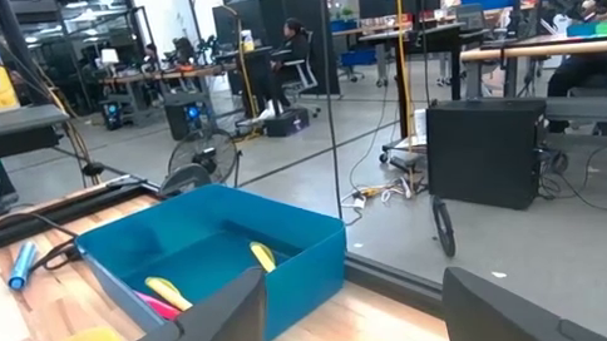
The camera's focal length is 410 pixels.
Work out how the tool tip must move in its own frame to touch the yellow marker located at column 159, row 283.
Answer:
Left: 17.9 centimeters / down: 16.2 centimeters / forward: 28.1 centimeters
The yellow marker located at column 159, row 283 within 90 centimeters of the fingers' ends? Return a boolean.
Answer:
True
